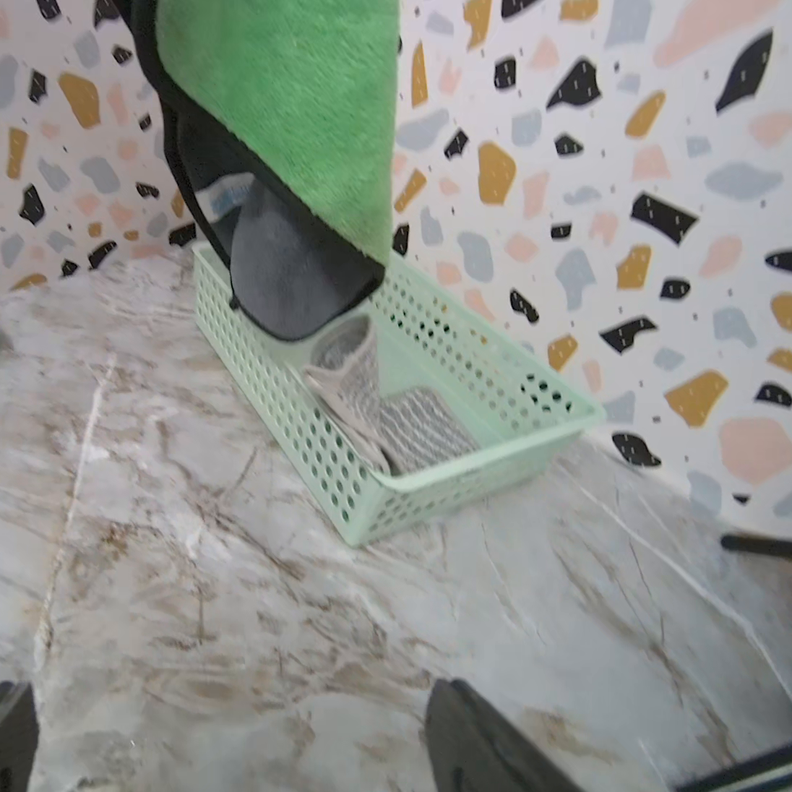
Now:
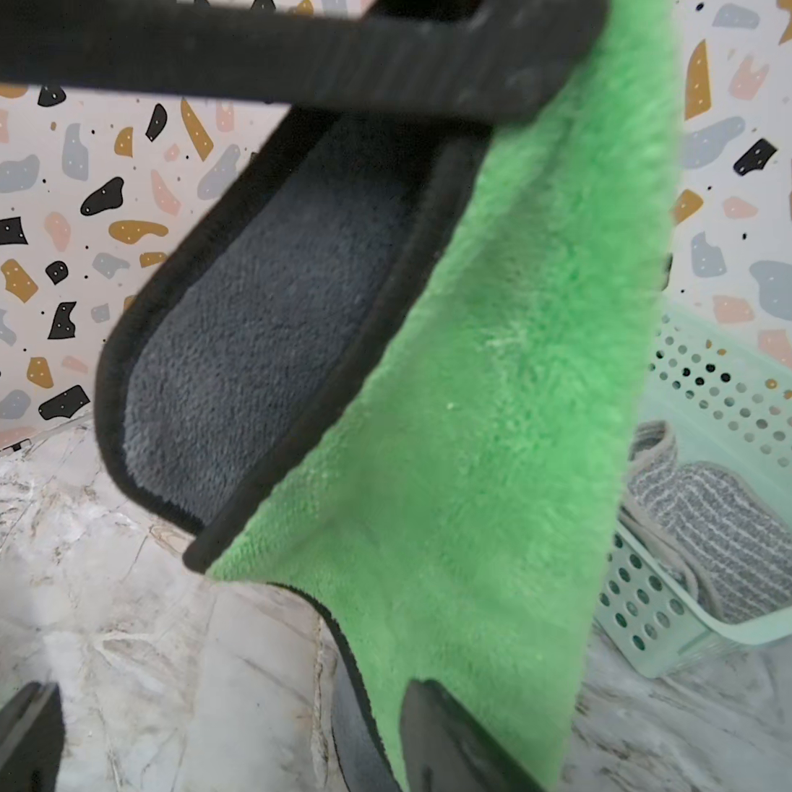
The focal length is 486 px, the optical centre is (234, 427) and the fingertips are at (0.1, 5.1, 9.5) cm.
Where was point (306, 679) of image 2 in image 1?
[41, 576]
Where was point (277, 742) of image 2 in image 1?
out of view
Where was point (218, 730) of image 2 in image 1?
out of view
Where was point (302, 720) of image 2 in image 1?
[29, 614]
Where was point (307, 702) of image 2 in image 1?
[38, 597]
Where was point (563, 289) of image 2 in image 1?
out of view
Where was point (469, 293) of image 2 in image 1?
out of view
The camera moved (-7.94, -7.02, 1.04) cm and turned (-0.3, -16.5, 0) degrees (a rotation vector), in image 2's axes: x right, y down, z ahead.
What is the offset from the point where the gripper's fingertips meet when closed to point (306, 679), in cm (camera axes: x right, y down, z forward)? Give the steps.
Same point in image 1: (41, 576)
Lens distortion: small
Corrected for the turn = (41, 576) rotated by (0.3, 16.5, 0) degrees = (190, 563)
Shift in x = 190 - 306 = -116 px
Pixels from centre = 190 - 234 = -44 px
Depth = (focal length * move right - pixels from centre * move ahead) / shift = (486 * (-7.94) - (-44) * 1.04) / (-116) = (-3858.84 - (-45.76)) / (-116) = -3813.08 / (-116) = 32.9 cm
Right of the camera: about 4.9 cm
Down from the camera: about 15.9 cm
Offset = (right, down, depth) - fingertips = (4.9, 15.9, 32.9) - (0.1, 5.1, 9.5) = (4.8, 10.8, 23.4) cm
Would the fingertips close on that exact spot? no
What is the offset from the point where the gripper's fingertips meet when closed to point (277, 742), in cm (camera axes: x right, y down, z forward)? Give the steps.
Same point in image 1: out of view, so can't triangulate
Depth by eye: about 30.3 cm
Right of the camera: about 2.7 cm
Down from the camera: about 18.3 cm
Offset = (right, down, depth) - fingertips = (2.7, 18.3, 30.3) - (0.1, 5.1, 9.5) = (2.6, 13.2, 20.8) cm
Would the fingertips close on that exact spot? no
